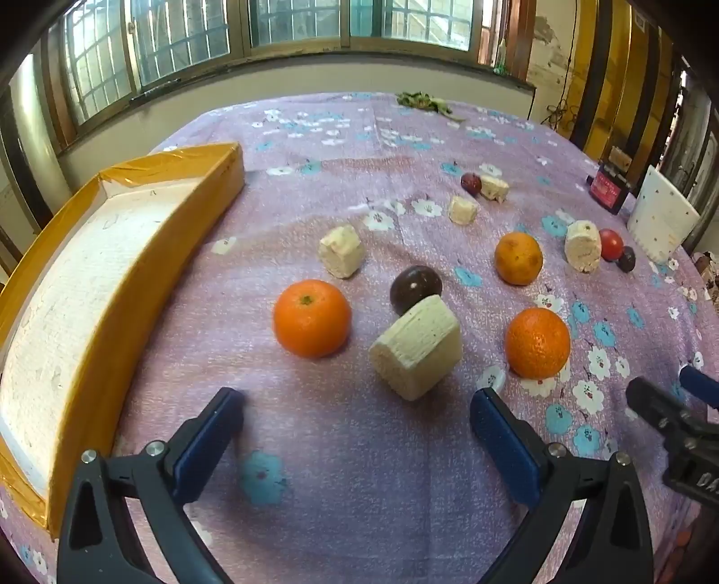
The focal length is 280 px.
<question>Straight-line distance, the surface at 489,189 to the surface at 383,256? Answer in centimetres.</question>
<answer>12.7</answer>
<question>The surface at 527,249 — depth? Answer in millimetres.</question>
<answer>138</answer>
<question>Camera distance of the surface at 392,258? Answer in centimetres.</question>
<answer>15.8</answer>
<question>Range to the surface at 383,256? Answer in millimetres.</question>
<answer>159</answer>
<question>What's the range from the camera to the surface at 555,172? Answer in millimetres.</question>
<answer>280</answer>
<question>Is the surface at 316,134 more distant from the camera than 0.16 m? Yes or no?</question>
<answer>Yes.</answer>
